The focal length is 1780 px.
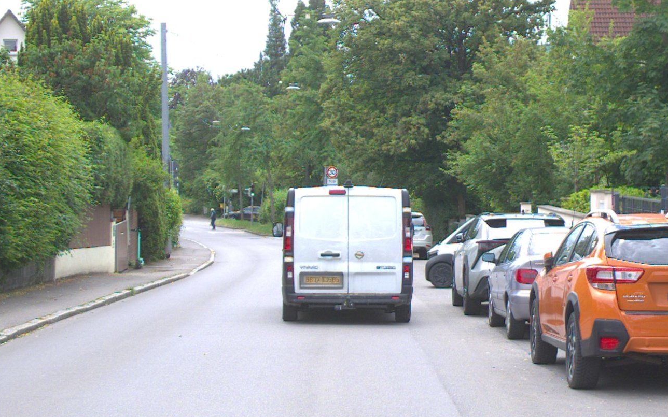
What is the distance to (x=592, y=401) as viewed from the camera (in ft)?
49.4

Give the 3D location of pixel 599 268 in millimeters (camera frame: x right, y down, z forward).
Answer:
(2361, 524, 15757)

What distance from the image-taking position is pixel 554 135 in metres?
57.4

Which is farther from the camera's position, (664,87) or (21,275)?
(664,87)

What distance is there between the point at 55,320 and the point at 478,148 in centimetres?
4722

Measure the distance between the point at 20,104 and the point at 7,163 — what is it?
1942 mm

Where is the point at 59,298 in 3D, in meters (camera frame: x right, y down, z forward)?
(-4.83, 1.58, 31.31)

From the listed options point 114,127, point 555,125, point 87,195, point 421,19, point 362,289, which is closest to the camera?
point 362,289

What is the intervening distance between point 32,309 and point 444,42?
46986mm

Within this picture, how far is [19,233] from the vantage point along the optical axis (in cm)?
2914

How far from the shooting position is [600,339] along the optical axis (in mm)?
15316

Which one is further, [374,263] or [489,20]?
[489,20]

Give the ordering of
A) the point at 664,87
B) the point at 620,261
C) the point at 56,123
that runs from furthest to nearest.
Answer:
1. the point at 664,87
2. the point at 56,123
3. the point at 620,261

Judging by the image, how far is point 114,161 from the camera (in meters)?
38.5

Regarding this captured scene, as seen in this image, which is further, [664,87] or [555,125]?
[555,125]

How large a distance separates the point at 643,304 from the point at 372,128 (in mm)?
64057

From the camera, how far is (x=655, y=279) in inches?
595

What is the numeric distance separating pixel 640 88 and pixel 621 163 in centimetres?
850

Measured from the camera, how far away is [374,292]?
24.2 m

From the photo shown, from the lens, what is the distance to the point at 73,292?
33.1m

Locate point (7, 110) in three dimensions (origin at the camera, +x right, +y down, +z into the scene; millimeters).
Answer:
(-5012, -1500, 27375)

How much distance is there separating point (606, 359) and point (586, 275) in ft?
3.83

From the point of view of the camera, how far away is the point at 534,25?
7414 centimetres
